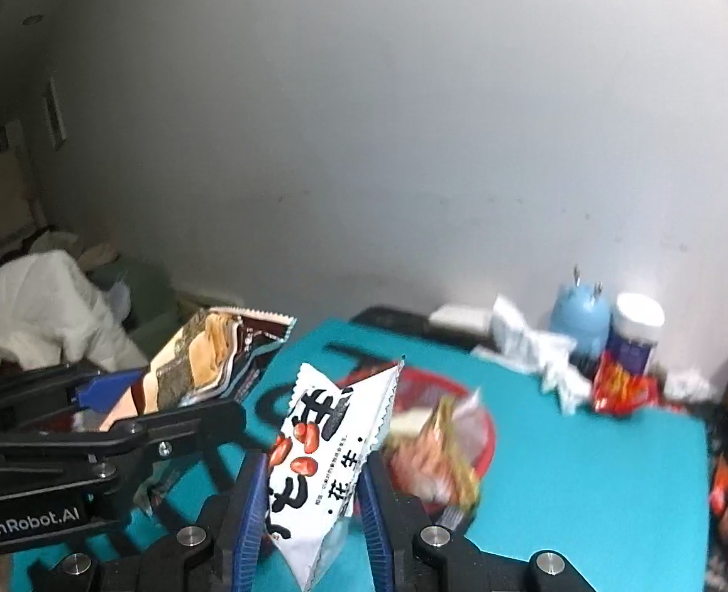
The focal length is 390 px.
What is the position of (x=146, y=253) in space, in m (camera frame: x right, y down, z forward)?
(-0.791, -0.184, 1.266)

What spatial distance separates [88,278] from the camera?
127.2 cm

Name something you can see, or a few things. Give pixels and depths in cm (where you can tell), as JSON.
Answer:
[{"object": "red snack bag", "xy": [620, 389], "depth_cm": 36.2}, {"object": "red basket", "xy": [454, 427]}, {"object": "white peanut snack pack", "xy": [327, 459], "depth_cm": 10.0}]

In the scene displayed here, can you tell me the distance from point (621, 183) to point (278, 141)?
1.906 ft

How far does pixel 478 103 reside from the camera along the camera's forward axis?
0.461m

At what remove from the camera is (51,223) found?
220.1cm

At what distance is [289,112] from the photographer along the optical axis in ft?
2.118

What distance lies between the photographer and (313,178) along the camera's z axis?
26.86 inches

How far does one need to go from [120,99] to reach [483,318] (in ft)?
4.035

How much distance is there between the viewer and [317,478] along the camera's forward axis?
0.322 ft

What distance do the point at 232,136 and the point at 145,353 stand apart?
669 mm

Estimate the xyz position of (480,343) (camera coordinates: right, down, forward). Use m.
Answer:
(0.165, 0.062, 0.526)

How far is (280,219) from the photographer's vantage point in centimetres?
77.5

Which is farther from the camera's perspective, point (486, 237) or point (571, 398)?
point (486, 237)

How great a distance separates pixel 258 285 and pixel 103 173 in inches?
37.91

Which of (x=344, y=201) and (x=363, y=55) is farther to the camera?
(x=344, y=201)

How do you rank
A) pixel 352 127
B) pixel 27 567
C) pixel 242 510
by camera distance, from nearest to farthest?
1. pixel 242 510
2. pixel 27 567
3. pixel 352 127

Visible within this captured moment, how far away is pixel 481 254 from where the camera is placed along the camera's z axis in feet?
1.808
